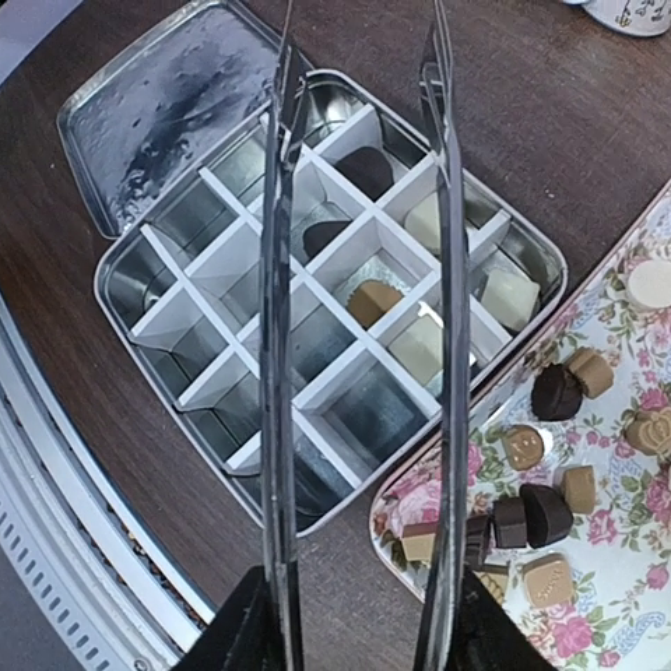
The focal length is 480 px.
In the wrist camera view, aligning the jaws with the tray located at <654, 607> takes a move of 6.6 inches to the right and 5.2 inches down.
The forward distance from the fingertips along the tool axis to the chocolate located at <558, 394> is 4.7 inches.
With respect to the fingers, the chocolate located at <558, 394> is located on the right.
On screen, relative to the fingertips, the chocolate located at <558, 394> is higher.
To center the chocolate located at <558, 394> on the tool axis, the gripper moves 3.8 inches to the right and 1.0 inches down.
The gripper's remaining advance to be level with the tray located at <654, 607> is 2.2 inches.
